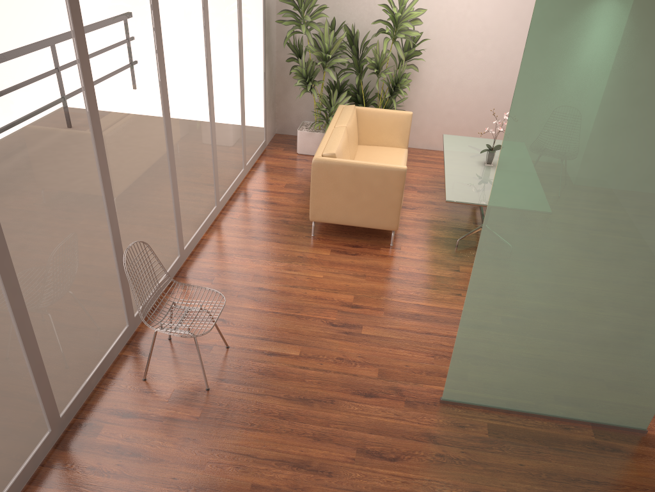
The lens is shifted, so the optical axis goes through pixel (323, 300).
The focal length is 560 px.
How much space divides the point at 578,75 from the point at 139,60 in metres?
2.71

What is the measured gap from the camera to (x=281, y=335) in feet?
14.1

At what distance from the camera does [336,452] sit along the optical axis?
340cm

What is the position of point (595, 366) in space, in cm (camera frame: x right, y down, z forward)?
(165, 39, 343)

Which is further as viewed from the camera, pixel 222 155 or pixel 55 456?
pixel 222 155

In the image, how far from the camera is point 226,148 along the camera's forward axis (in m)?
5.83

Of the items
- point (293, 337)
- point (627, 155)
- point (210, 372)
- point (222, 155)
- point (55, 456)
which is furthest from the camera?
point (222, 155)

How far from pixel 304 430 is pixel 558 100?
2300 millimetres

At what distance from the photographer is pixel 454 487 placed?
10.6 ft

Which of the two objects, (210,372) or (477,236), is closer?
(210,372)

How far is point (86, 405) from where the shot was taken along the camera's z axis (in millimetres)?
3605

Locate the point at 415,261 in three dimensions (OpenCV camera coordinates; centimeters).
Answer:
(86, -37, 530)

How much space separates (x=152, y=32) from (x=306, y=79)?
10.5 ft

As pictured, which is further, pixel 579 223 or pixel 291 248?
pixel 291 248

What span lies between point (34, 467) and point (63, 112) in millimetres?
1946

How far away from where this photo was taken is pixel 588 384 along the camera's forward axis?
351cm

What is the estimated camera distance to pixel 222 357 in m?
4.04

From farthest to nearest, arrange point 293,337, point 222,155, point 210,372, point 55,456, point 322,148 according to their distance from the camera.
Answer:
point 222,155
point 322,148
point 293,337
point 210,372
point 55,456

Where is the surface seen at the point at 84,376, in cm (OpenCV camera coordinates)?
(-151, 48, 357)

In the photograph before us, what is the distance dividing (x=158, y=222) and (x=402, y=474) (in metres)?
2.61

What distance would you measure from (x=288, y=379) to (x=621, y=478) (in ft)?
7.03

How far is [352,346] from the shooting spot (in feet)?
13.9

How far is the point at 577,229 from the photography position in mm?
2957
